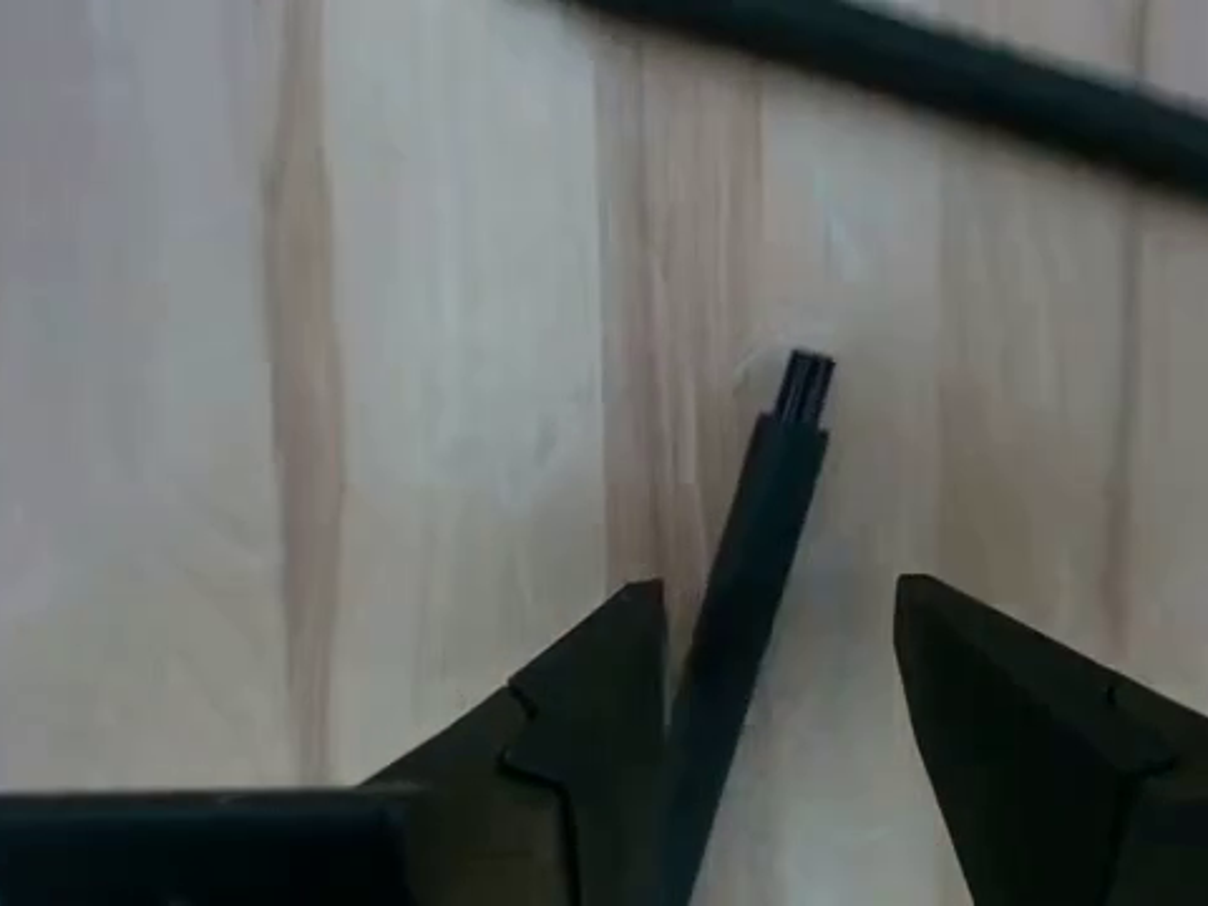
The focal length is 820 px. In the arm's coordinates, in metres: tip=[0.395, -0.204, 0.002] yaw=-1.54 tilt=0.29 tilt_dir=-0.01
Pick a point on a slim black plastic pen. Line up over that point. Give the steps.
Slim black plastic pen: pixel (743, 592)
Spot straight below the gripper: (772, 601)
Gap right in the image ≈ -0.004 m
Gap up in the image ≈ 0.001 m
Image right, in the arm's axes = (cos(yaw), sin(yaw)) = (cos(-1.54), sin(-1.54)) = (0.031, -1.000)
Image up, in the arm's axes = (-sin(yaw), cos(yaw)) = (1.000, 0.031)
Move = gap right × image right + gap up × image up = -0.004 × (0.031, -1.000) + 0.001 × (1.000, 0.031) = (0.001, 0.004) m
Target = tip + move = (0.395, -0.204) + (0.001, 0.004) = (0.396, -0.200) m
Length of the move = √(0.001² + 0.004²) = 0.004 m
Lined up already (within 0.02 m)? 0.004 < 0.02, so yes
